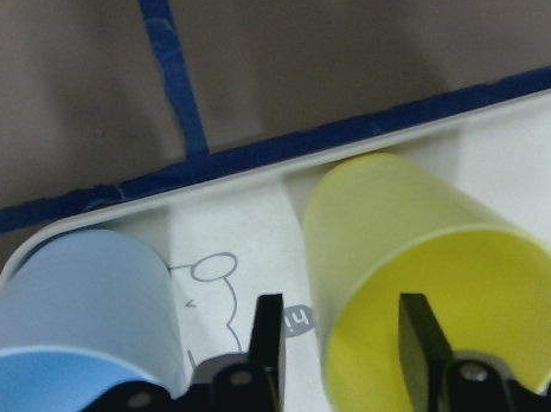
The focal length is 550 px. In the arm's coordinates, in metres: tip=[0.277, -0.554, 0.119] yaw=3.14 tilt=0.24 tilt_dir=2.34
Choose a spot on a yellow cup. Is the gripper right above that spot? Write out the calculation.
Yellow cup: at (389, 231)
Going straight down, the gripper lands at: (301, 223)
Offset right in the picture: about 0.014 m
Offset up in the picture: about 0.029 m
Picture right, in the arm's axes = (cos(yaw), sin(yaw)) = (cos(3.14), sin(3.14)) = (-1.000, 0.002)
Picture up, in the arm's axes = (-sin(yaw), cos(yaw)) = (-0.002, -1.000)
Move = offset right * picture right + offset up * picture up = 0.014 * (-1.000, 0.002) + 0.029 * (-0.002, -1.000) = (-0.014, -0.029) m
Goal = tip + move = (0.277, -0.554) + (-0.014, -0.029) = (0.263, -0.583) m
Distance to move = sqrt((-0.014)^2 + (-0.029)^2) = 0.032 m
Lined up (within 0.02 m)? 0.032 >= 0.02, so no
